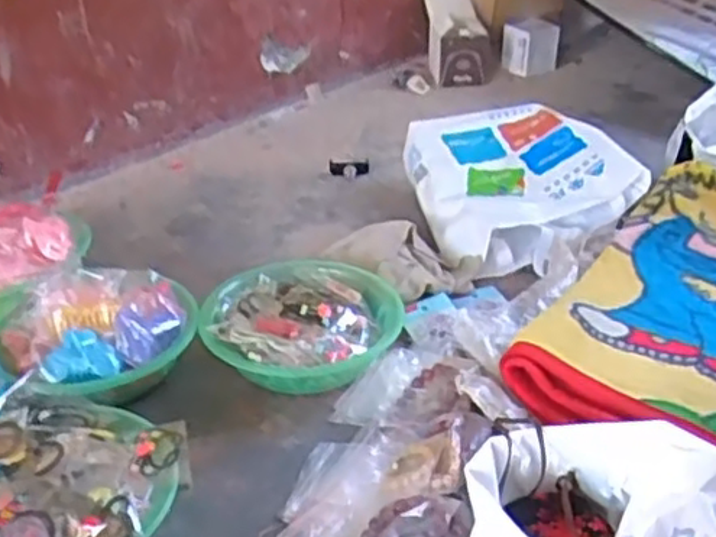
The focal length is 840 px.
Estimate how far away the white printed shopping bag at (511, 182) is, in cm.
132.3
